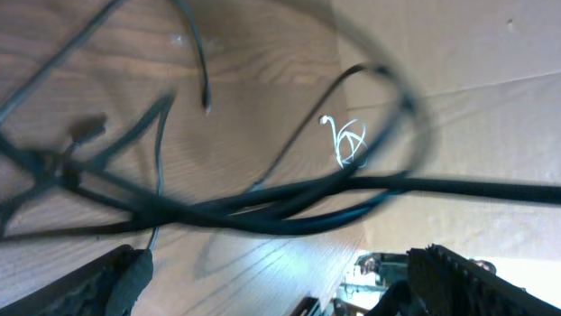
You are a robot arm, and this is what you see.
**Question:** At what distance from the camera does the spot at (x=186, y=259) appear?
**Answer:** Roughly 313mm from the viewpoint.

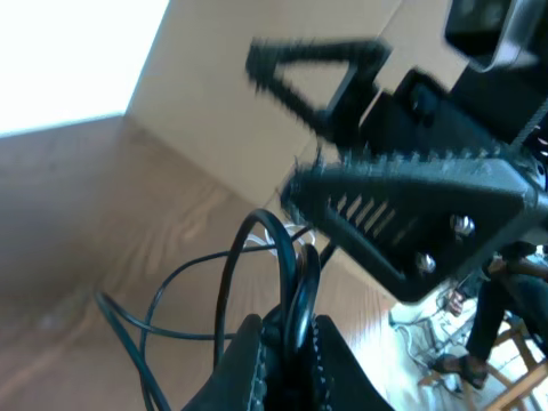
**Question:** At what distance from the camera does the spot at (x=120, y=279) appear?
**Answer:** Roughly 537mm from the viewpoint.

